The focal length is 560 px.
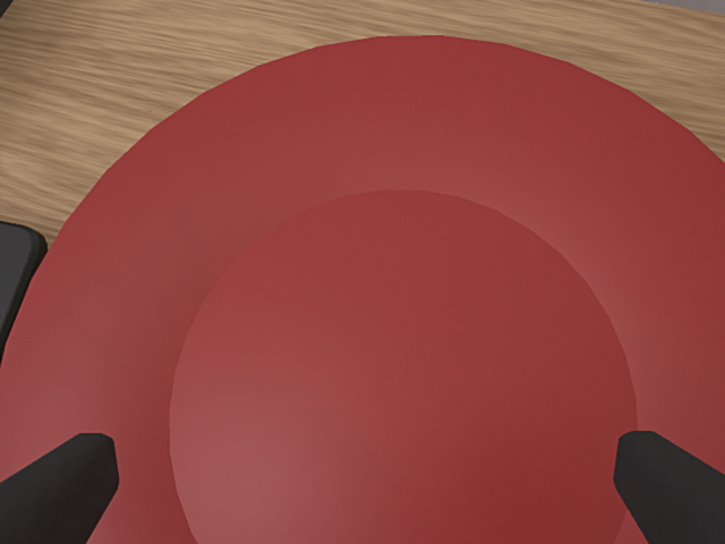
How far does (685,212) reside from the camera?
18.1cm

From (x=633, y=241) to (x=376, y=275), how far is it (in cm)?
8.6

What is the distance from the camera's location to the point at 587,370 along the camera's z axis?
0.181 m

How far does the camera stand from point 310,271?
200 mm

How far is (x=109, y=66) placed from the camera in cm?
23.8

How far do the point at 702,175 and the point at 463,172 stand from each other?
0.077 m

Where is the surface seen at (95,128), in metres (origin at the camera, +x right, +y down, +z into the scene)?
(-0.110, -0.059, 0.231)

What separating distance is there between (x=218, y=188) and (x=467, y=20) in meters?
0.120

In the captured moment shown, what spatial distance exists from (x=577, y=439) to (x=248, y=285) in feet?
0.397

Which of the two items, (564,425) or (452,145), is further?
(452,145)

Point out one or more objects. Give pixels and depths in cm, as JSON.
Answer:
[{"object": "plate", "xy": [382, 305], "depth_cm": 19.4}]

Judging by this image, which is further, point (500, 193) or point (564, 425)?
point (500, 193)

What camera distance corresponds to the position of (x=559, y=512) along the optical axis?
0.559 feet

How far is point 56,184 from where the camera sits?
0.226 metres

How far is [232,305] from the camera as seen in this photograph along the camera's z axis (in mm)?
199

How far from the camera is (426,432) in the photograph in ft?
0.593

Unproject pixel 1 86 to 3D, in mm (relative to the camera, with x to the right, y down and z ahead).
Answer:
(-156, -80, 242)
